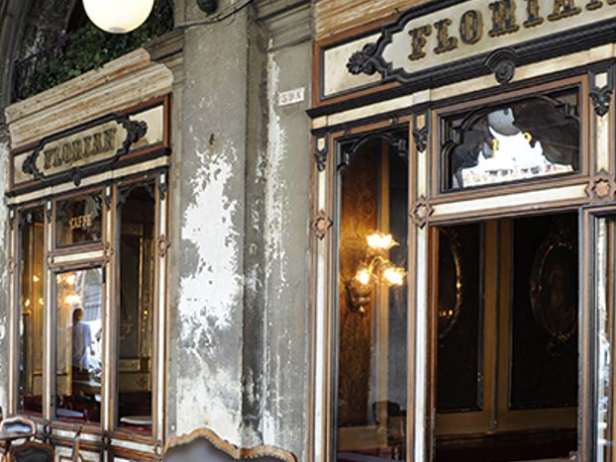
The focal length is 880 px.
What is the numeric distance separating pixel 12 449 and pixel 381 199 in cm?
288

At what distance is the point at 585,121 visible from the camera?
410cm

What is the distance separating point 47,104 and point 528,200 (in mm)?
4961

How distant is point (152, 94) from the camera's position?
6652mm

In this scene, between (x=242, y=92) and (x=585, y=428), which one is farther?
(x=242, y=92)

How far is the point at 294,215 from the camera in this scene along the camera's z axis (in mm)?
5409

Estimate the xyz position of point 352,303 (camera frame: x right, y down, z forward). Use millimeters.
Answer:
(258, 431, 5239)

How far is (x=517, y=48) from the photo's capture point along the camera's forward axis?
439 centimetres

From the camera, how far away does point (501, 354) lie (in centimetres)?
741

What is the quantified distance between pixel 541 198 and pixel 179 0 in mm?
3185

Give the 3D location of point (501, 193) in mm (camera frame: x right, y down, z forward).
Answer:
(923, -172, 4378)

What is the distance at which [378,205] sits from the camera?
17.3 feet

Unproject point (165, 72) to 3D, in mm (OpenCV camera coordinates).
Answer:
(-1043, -1150, 6497)

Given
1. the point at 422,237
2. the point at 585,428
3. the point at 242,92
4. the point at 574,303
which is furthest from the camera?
the point at 574,303

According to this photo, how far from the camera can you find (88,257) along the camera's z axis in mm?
7244

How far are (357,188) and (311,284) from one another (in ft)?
2.06

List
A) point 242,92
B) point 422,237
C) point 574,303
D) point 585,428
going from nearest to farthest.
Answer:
1. point 585,428
2. point 422,237
3. point 242,92
4. point 574,303

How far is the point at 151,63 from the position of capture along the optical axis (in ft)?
21.7

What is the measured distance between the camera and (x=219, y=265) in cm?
561

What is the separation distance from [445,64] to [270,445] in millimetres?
2429

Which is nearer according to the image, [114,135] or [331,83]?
[331,83]

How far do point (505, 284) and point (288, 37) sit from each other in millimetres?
3099

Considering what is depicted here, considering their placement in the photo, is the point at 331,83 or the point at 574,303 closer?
the point at 331,83
